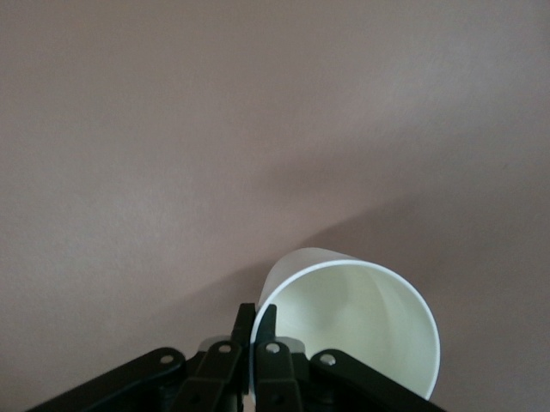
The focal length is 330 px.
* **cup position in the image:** (x=357, y=322)
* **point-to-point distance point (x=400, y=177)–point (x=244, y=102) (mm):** 136
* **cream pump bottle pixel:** cream pump bottle not visible
